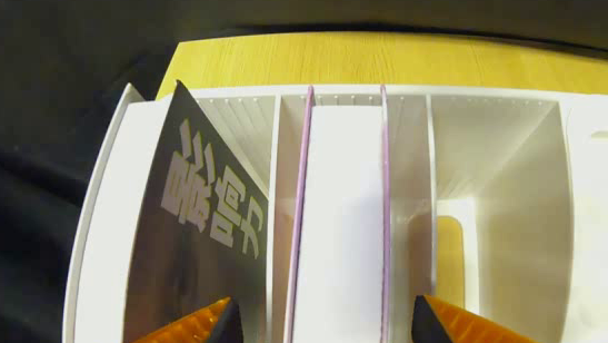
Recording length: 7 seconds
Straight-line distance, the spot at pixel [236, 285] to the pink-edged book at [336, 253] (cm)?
11.3 centimeters.
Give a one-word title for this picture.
Books
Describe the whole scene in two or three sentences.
A white divided holder stands on a yellow wood-grain surface, with black material behind it. A dark book with large pale Chinese characters leans on the left, and a white-paged book with pink edges stands in a middle slot. Orange and black gripper fingers show at the bottom of the view.
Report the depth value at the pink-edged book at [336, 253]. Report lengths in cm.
10.8 centimeters.
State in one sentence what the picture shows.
The picture shows a gripper's view down onto books standing in a white divided holder on a yellow wood-grain surface.
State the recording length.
7 seconds
